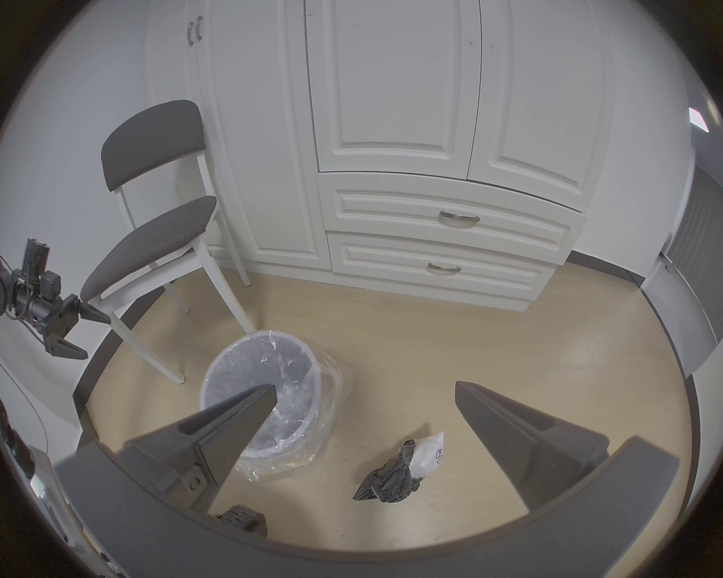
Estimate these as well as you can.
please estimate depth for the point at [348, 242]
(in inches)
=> about 25.3in
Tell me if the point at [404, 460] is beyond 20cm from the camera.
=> yes
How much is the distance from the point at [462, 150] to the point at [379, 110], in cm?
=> about 22.1cm
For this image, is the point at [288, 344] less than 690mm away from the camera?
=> yes
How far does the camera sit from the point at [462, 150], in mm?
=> about 378mm
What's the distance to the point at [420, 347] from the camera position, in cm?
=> about 59.4cm
